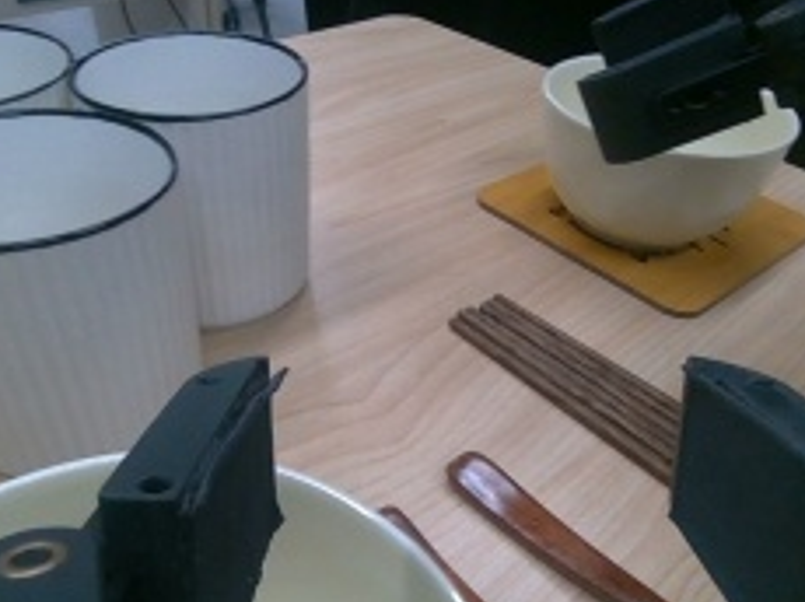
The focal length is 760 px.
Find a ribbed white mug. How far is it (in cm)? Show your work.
Position in the image: (211, 85)
Endpoints: (165, 36), (304, 284)
Apparent size = √((304 − 165)² + (284 − 36)²) = 284 px
Real size ≈ 11.5 cm
Depth = focal length × real size ÷ apparent size = 760 × 11.5 ÷ 284 = 30.8 cm
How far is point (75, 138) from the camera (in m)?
0.25
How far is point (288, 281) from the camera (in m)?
0.32
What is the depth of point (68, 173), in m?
0.26
